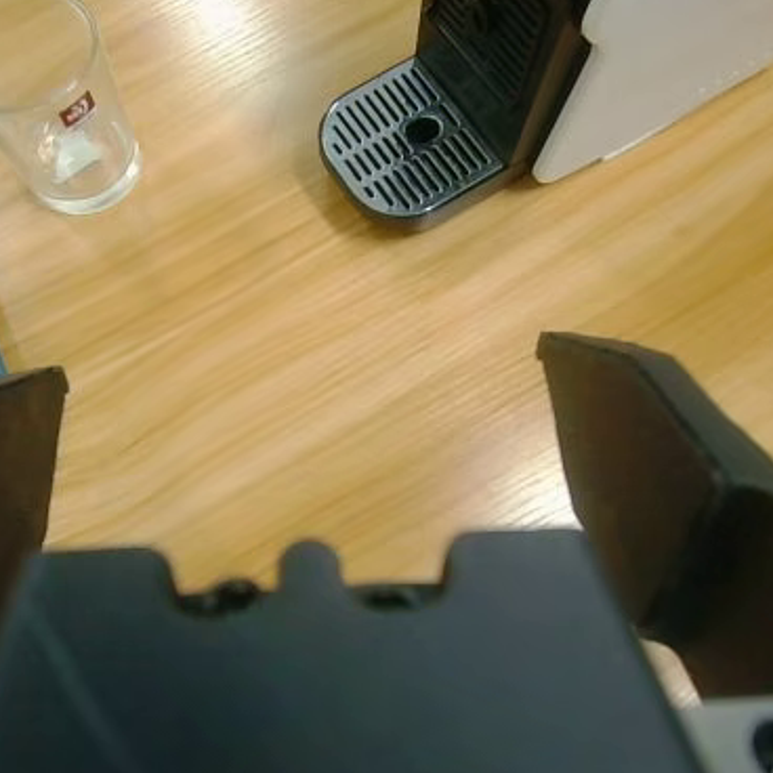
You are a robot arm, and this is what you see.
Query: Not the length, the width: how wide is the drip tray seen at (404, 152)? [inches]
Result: 2.9
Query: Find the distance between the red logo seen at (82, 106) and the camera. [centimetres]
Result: 28.3
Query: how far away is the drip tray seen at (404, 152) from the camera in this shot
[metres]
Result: 0.328
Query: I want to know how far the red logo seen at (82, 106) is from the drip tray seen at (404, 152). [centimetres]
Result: 16.0
